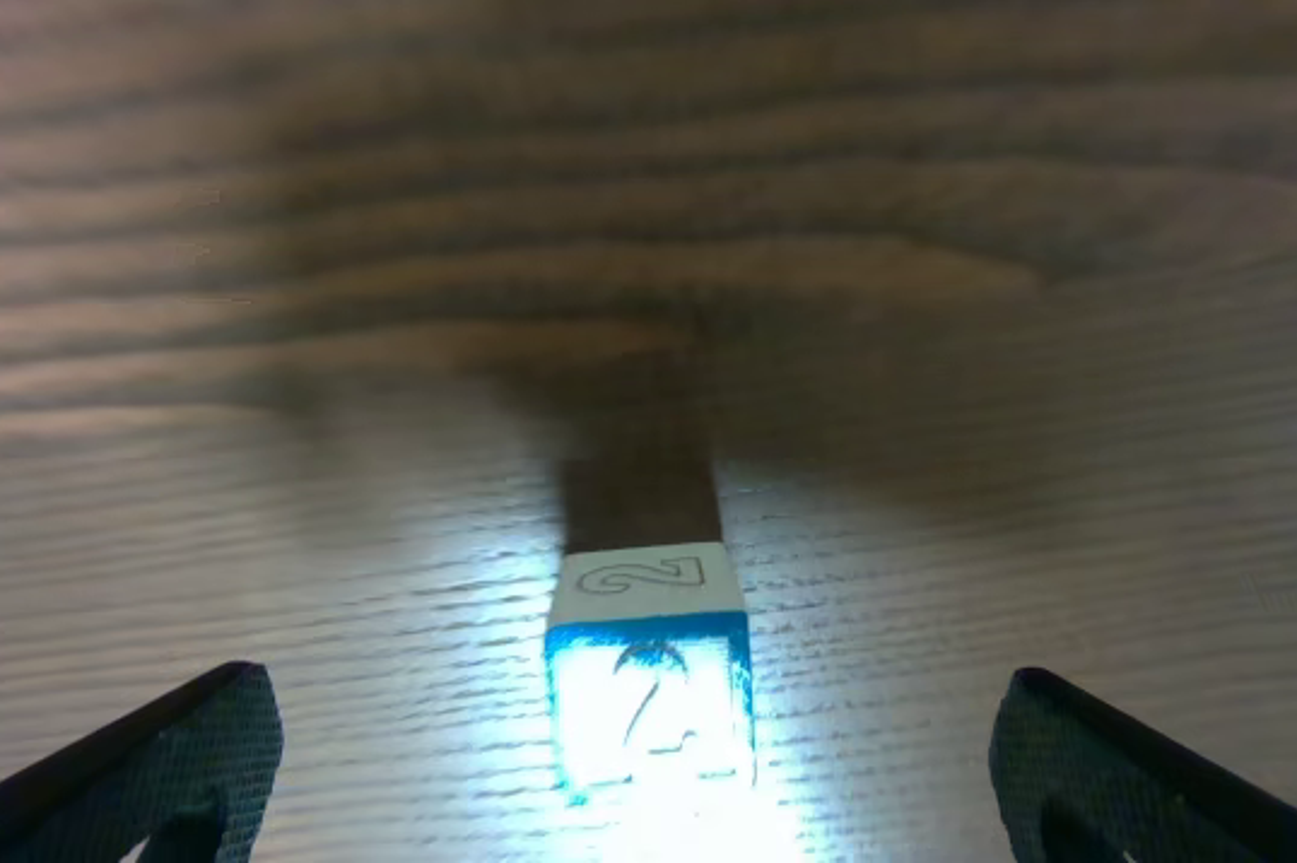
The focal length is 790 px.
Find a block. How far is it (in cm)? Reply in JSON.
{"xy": [647, 623], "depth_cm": 11.1}
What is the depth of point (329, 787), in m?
0.150
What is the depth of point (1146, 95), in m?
0.129
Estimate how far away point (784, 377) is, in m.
0.137
